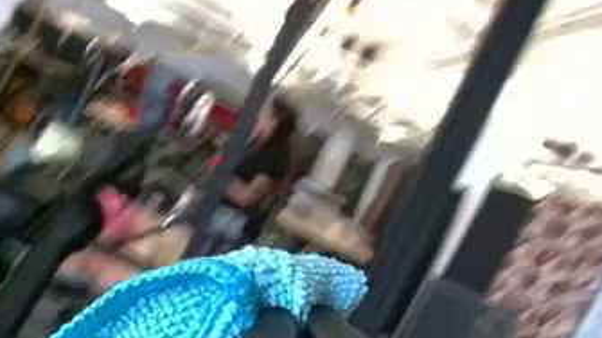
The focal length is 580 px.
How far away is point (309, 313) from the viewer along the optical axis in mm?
100

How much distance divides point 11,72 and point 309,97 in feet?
7.512

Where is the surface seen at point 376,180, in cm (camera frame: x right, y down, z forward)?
(55.3, 9.8, 444.3)

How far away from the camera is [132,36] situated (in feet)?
14.528

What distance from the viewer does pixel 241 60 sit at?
14.808 ft

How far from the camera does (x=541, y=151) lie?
12.992ft

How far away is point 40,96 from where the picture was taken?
4.403 m

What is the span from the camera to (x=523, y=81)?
3.999 m

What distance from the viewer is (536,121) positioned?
3.991m

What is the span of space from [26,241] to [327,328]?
0.448 meters

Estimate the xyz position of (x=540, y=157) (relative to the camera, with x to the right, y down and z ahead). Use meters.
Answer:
(1.542, -0.063, 3.955)

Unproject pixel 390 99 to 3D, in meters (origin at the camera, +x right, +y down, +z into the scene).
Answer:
(0.658, -0.503, 4.512)

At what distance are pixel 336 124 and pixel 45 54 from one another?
2275mm

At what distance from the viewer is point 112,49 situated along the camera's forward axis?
4421mm

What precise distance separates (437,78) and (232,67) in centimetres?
152.8

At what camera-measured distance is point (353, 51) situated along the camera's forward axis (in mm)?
4487
